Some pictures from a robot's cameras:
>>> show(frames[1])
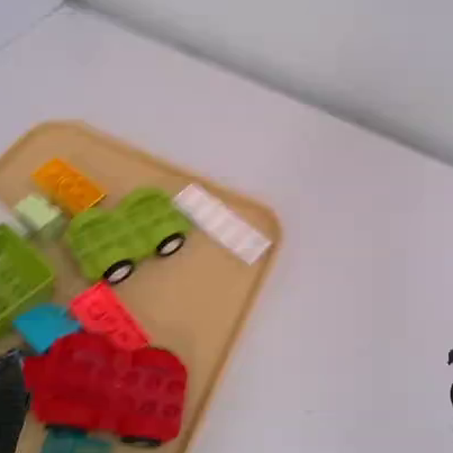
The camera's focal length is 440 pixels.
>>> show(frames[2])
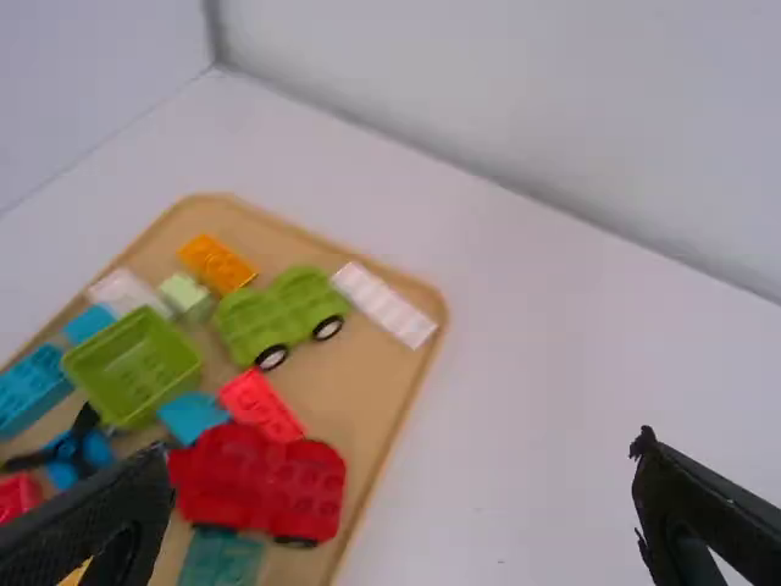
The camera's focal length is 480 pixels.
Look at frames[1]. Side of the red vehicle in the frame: left.
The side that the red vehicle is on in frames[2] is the left.
